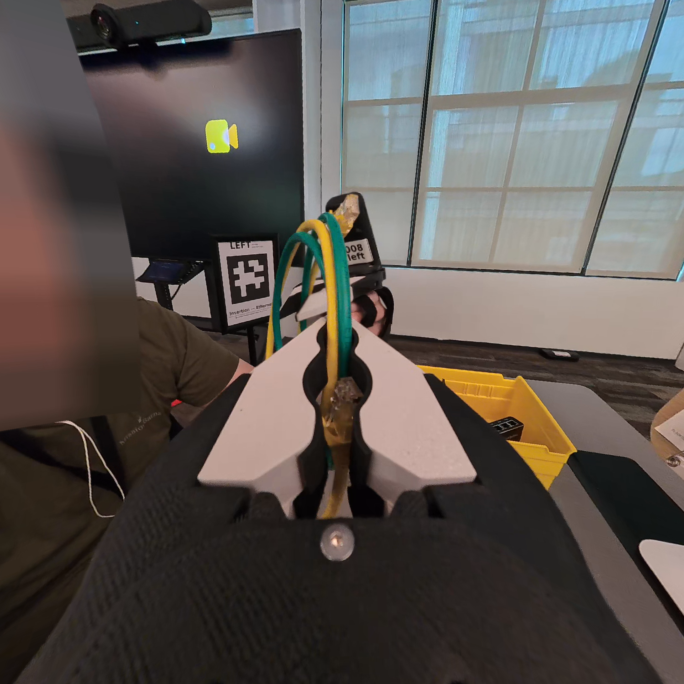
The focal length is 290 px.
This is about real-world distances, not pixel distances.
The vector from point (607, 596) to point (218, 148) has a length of 6.1 ft.
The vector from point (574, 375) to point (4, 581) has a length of 10.1 ft.
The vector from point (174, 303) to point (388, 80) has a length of 9.6 ft.
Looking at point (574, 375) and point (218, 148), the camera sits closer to point (218, 148).
